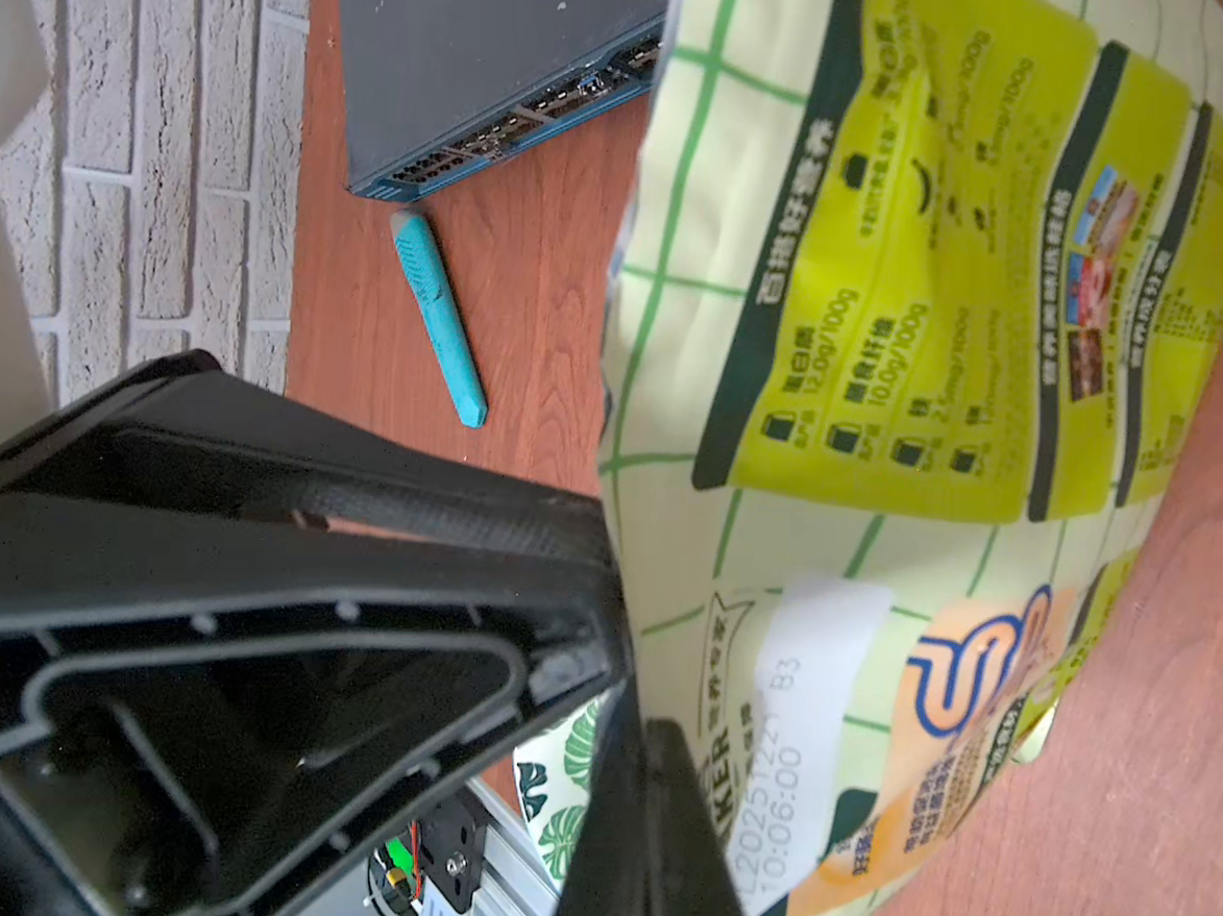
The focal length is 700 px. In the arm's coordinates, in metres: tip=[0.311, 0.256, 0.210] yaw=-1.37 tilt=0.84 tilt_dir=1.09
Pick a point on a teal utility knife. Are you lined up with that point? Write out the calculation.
Teal utility knife: at (419, 255)
Spot straight below the gripper: (721, 727)
Error right in the image ~ -0.365 m
Error up in the image ~ 0.129 m
Image right, in the arm's axes = (cos(yaw), sin(yaw)) = (cos(-1.37), sin(-1.37)) = (0.199, -0.980)
Image up, in the arm's axes = (-sin(yaw), cos(yaw)) = (0.980, 0.199)
Move = error right * image right + error up * image up = -0.365 * (0.199, -0.980) + 0.129 * (0.980, 0.199) = (0.054, 0.383) m
Target = tip + move = (0.311, 0.256) + (0.054, 0.383) = (0.365, 0.639) m
Length of the move = sqrt(0.054**2 + 0.383**2) = 0.387 m
Lined up (within 0.02 m)? 0.387 >= 0.02, so no
